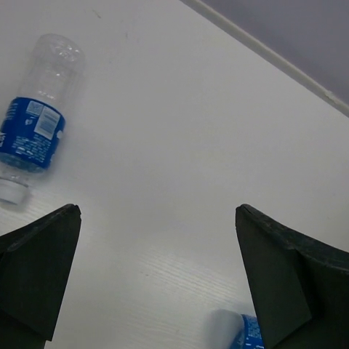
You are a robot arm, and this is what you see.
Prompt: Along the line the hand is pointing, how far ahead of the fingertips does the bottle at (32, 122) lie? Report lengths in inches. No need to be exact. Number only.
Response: 6

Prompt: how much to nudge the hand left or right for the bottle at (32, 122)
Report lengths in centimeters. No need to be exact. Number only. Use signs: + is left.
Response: 14

